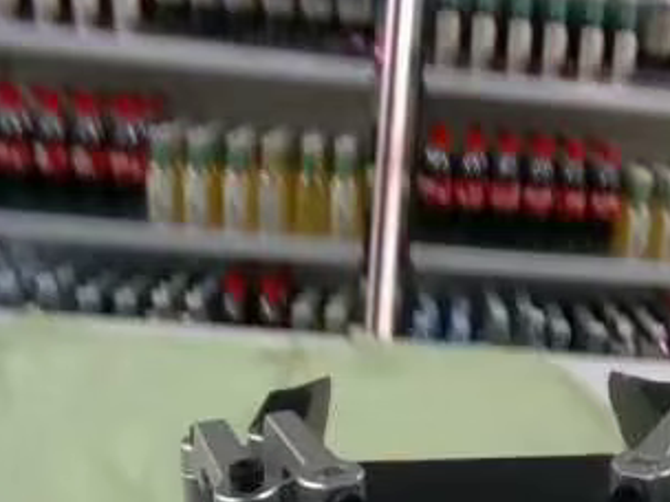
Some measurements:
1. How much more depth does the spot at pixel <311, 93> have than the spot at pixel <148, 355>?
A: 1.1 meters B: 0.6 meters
A: 1.1 meters
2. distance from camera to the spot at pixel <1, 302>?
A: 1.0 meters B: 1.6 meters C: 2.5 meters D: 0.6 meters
B: 1.6 meters
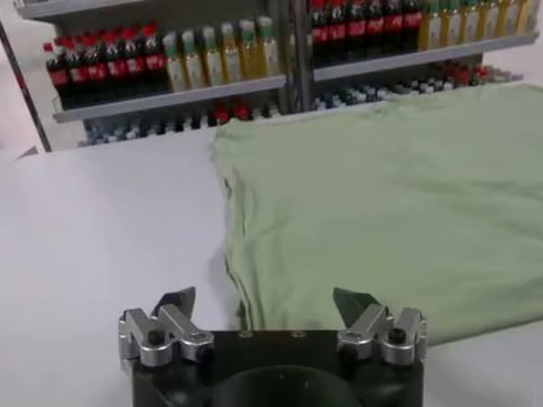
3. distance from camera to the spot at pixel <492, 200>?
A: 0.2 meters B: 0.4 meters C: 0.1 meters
B: 0.4 meters
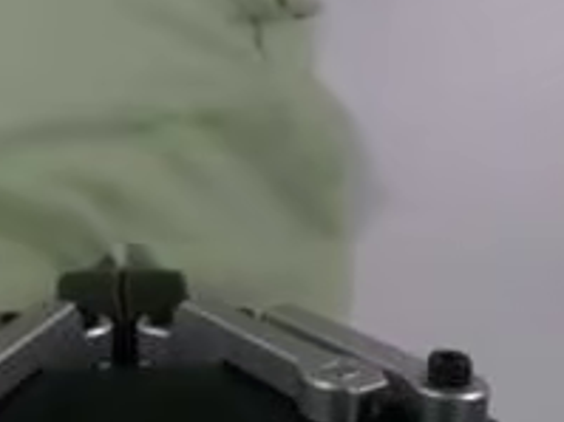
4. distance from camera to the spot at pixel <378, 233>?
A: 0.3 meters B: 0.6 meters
A: 0.3 meters
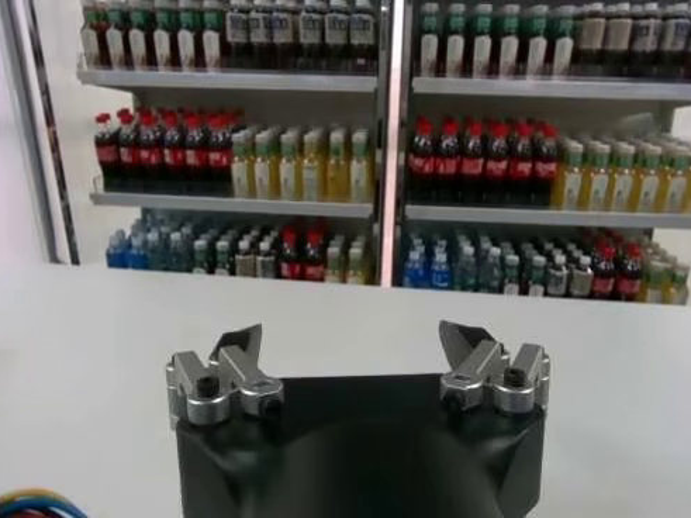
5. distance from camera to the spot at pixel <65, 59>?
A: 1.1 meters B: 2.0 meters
B: 2.0 meters
